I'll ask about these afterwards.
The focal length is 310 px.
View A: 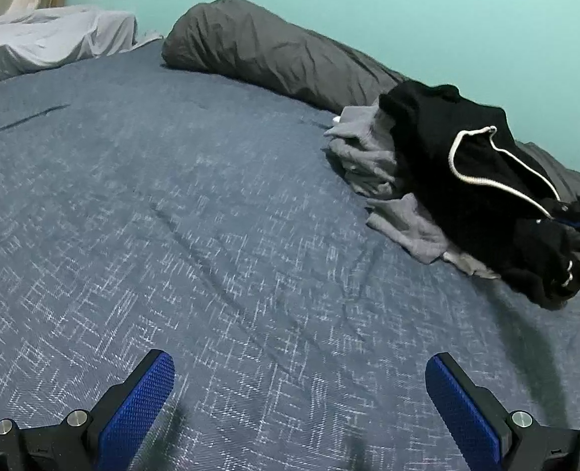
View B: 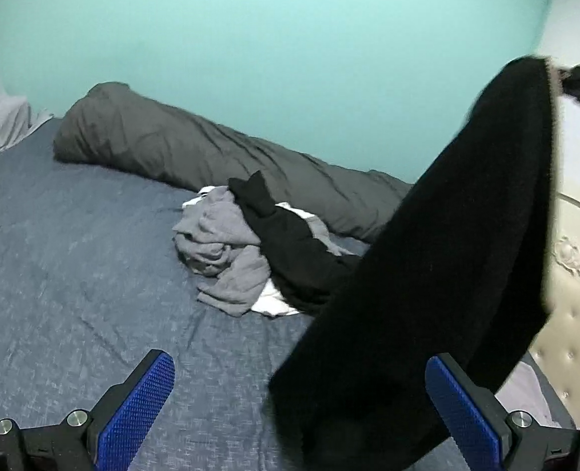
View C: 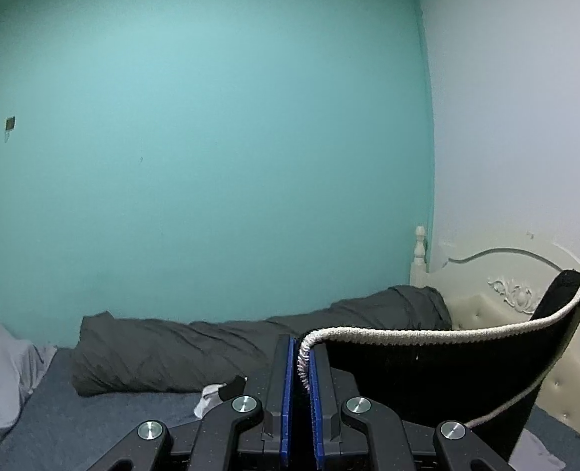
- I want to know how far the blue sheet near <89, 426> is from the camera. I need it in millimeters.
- 775 mm
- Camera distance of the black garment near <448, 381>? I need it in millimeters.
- 110 mm
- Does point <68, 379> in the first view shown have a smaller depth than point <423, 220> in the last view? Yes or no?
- Yes
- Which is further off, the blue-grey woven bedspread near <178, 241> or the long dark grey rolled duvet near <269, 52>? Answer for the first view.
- The long dark grey rolled duvet
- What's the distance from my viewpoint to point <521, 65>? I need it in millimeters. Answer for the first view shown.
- 756 mm
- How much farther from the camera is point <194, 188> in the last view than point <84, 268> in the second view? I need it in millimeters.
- 782 mm
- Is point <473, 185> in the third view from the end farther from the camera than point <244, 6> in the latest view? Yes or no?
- No
